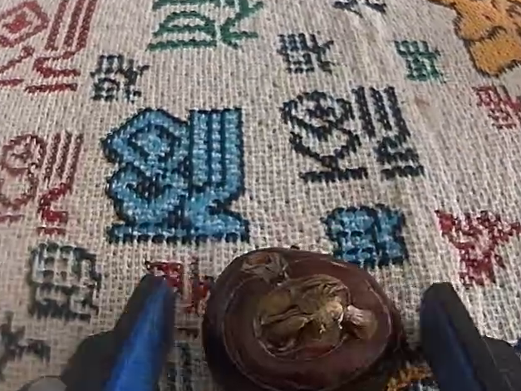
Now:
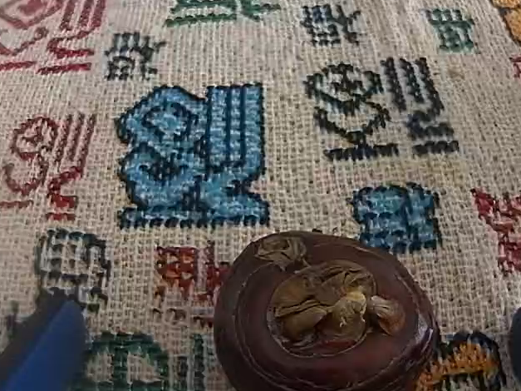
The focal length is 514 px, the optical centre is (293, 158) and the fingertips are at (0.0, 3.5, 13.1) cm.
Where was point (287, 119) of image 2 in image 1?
[264, 143]
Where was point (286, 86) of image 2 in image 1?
[263, 112]
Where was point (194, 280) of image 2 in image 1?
[180, 293]
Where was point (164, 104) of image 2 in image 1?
[149, 126]
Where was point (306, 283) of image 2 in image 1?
[288, 294]
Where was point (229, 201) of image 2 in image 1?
[212, 219]
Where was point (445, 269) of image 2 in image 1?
[412, 282]
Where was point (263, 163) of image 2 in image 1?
[243, 184]
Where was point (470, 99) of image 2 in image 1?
[435, 126]
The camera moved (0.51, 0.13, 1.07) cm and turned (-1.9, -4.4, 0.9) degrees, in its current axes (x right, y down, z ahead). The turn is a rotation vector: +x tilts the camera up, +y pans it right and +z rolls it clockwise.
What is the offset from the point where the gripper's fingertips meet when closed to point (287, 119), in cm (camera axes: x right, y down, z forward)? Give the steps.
In image 1: (264, 143)
Lens distortion: small
Without the rotation = (264, 143) rotated by (1.9, 4.4, -0.9) degrees = (303, 126)
Disparity in x = 303 - 287 = 16 px
Pixels from centre = 303 - 293 = 10 px
Depth = (focal length * move right - pixels from centre * move ahead) / disparity = (514 * 0.51 - 10 * 1.07) / 16 = (262.14 - 10.7) / 16 = 251.44 / 16 = 15.7 cm
Right of the camera = (x - centre x) * depth / focal length = (287 - 293) * 15.7 / 514 = -0.2 cm
Down from the camera = (y - centre y) * depth / focal length = (119 - 158) * 15.7 / 514 = -1.2 cm
Offset = (right, down, depth) - fingertips = (-0.2, -1.2, 15.7) - (0.0, 3.5, 13.1) = (-0.2, -4.7, 2.6) cm
Between the fingers? no
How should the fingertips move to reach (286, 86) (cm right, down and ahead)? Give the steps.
In image 1: (263, 112)
Lens distortion: small
Without the rotation = (263, 112) rotated by (1.9, 4.4, -0.9) degrees = (302, 95)
Disparity in x = 302 - 286 = 16 px
Pixels from centre = 302 - 293 = 9 px
Depth = (focal length * move right - pixels from centre * move ahead) / disparity = (514 * 0.51 - 9 * 1.07) / 16 = (262.14 - 9.63) / 16 = 252.51 / 16 = 15.8 cm
Right of the camera = (x - centre x) * depth / focal length = (286 - 293) * 15.8 / 514 = -0.2 cm
Down from the camera = (y - centre y) * depth / focal length = (86 - 158) * 15.8 / 514 = -2.2 cm
Offset = (right, down, depth) - fingertips = (-0.2, -2.2, 15.8) - (0.0, 3.5, 13.1) = (-0.2, -5.7, 2.7) cm
Between the fingers? no
